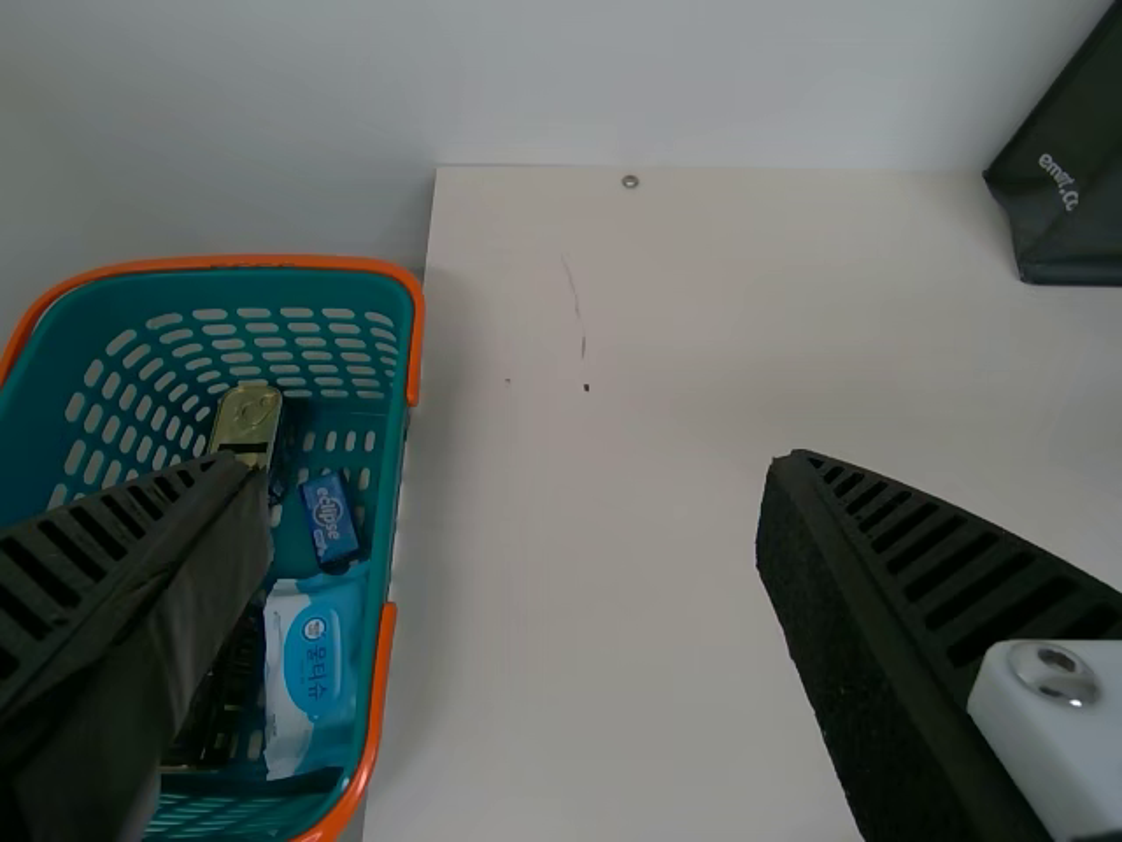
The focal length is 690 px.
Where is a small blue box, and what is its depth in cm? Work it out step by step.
Position in the image: (328, 520)
Edge pixels: (307, 523), (351, 512)
Size in pixels = sqrt((351 - 307)**2 + (523 - 512)**2) = 45 px
Physical size ~ 3.8 cm
Depth = focal length * physical size / size in pixels = 690 * 3.8 / 45 = 58.3 cm
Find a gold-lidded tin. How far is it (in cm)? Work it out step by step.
Position in the image: (251, 416)
Edge pixels: (216, 417), (276, 430)
Size in pixels = sqrt((276 - 216)**2 + (430 - 417)**2) = 61 px
Physical size ~ 5.5 cm
Depth = focal length * physical size / size in pixels = 690 * 5.5 / 61 = 62.2 cm
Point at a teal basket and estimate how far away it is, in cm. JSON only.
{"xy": [388, 509], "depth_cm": 40.6}
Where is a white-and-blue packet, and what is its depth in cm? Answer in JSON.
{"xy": [311, 674], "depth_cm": 48.7}
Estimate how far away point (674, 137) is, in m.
0.568
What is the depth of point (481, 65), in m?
0.507
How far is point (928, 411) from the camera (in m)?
0.496
